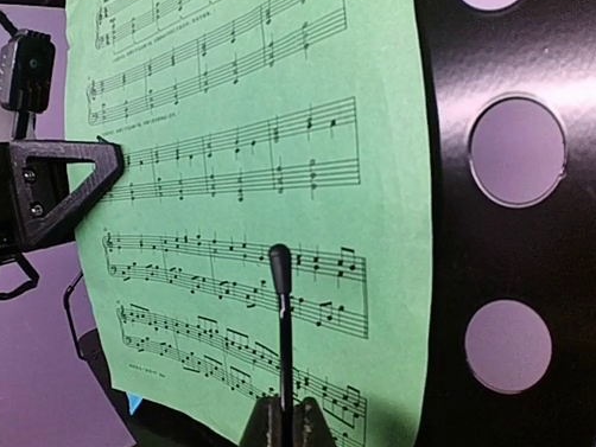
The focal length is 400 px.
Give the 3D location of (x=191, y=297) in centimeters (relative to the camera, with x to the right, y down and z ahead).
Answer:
(-4.6, 3.3, 17.1)

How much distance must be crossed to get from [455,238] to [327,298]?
0.043 metres

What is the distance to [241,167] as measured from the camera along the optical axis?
0.461 feet

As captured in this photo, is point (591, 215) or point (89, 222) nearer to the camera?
point (591, 215)

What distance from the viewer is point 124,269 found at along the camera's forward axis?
0.202 meters

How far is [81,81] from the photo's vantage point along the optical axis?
0.198 meters

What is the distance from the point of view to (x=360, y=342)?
108 mm

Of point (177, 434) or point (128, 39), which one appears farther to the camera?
point (177, 434)

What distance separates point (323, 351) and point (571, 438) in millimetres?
75

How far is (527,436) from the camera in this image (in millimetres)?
74

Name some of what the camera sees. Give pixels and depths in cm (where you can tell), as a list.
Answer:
- green sheet (240, 94): 13.7 cm
- thin black page-holder rod (281, 320)

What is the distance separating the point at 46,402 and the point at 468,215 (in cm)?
83.9

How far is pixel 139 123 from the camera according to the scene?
18.0 cm

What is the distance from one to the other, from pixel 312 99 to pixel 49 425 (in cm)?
84.2

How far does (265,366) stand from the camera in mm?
144

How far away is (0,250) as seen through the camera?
194 millimetres

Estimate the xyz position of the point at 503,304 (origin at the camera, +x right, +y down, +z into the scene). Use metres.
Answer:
(0.045, 0.018, 0.080)

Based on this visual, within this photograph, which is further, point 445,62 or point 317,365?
point 317,365
